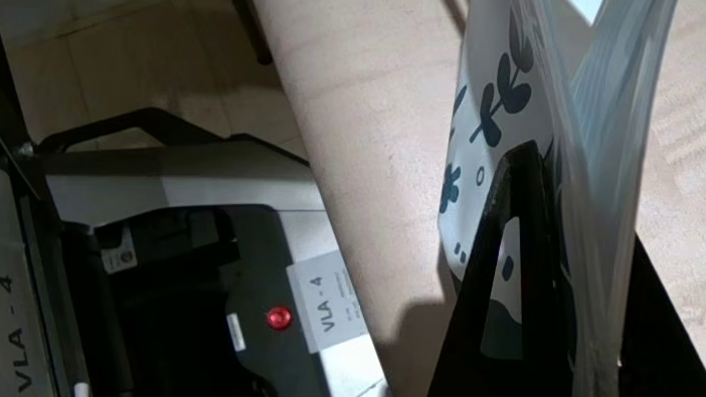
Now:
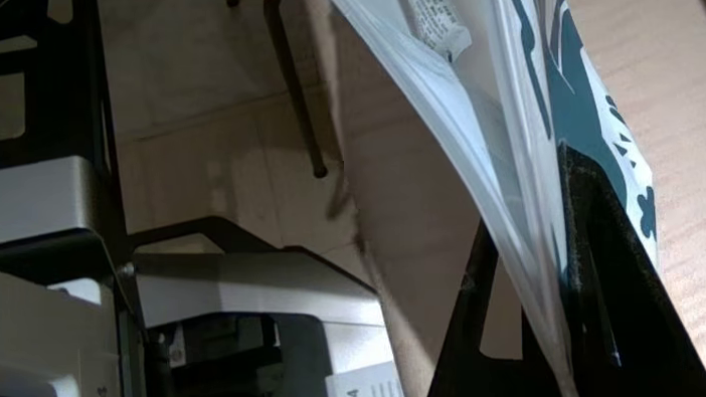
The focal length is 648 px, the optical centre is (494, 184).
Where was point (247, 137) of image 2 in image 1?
[182, 26]
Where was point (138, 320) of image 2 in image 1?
[47, 207]
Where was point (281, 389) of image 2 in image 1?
[241, 283]
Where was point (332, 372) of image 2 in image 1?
[292, 261]
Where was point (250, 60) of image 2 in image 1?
out of view
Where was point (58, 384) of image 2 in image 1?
out of view
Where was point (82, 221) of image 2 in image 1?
out of view
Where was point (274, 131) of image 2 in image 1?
[210, 17]
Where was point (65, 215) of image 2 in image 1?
out of view
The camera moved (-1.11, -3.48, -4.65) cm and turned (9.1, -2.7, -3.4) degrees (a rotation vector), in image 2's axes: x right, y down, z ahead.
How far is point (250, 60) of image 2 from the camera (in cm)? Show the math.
In image 1: out of view, so can't triangulate
Depth ≈ 128.2 cm
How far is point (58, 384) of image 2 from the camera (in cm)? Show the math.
In image 1: out of view, so can't triangulate
Depth ≈ 35.0 cm
